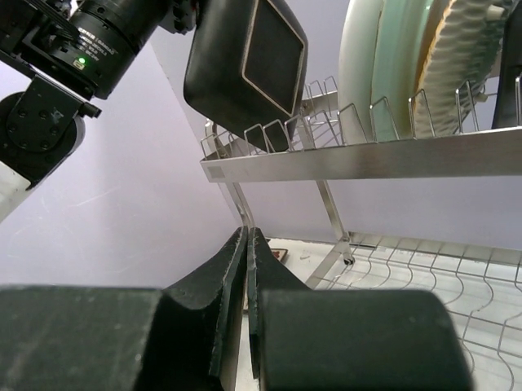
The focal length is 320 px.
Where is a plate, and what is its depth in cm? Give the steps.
Location: (360, 32)
Edges: (339, 69), (372, 72)
Size in the image = sqrt((372 - 339)^2 + (72 - 69)^2) = 33 px
Real size: about 2.5 cm
Distance = focal length * real size / size in the image = 320 * 2.5 / 33 = 24.2 cm
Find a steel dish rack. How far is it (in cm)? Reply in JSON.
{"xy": [475, 280], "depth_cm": 53.6}
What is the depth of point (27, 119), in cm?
24.1
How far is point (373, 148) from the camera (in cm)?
23.5
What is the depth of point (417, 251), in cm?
58.5
